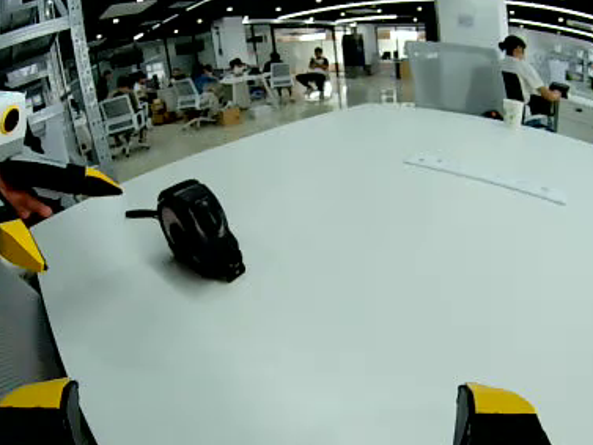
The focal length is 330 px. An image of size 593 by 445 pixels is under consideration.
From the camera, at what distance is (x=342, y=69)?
5061mm

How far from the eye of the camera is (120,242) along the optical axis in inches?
15.46

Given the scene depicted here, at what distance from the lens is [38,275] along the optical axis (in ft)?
1.102

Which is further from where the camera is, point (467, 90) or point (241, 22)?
point (241, 22)

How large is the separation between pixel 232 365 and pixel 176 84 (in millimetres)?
5299

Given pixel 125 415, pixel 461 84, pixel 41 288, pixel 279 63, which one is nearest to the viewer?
pixel 125 415

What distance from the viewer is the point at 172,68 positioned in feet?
16.406

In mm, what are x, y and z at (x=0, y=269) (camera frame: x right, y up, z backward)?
(-322, -53, -256)

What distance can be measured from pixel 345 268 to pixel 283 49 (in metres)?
5.674

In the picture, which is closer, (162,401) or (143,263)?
(162,401)

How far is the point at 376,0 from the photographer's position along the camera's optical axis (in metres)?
4.804

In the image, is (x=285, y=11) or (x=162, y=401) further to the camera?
(x=285, y=11)

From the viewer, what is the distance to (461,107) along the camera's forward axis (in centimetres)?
117.0

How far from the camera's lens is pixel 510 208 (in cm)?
38.2

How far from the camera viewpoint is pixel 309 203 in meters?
0.440

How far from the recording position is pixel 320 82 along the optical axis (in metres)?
4.852

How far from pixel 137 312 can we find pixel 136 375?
0.249 feet

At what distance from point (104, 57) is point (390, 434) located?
6.217 metres

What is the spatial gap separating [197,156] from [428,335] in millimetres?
645

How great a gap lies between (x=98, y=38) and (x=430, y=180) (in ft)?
20.369

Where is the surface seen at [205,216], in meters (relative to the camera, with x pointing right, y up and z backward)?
(-0.082, 0.006, -0.294)

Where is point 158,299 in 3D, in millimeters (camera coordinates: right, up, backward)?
(-129, -73, -288)

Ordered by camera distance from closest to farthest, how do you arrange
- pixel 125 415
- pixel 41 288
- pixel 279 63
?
pixel 125 415
pixel 41 288
pixel 279 63
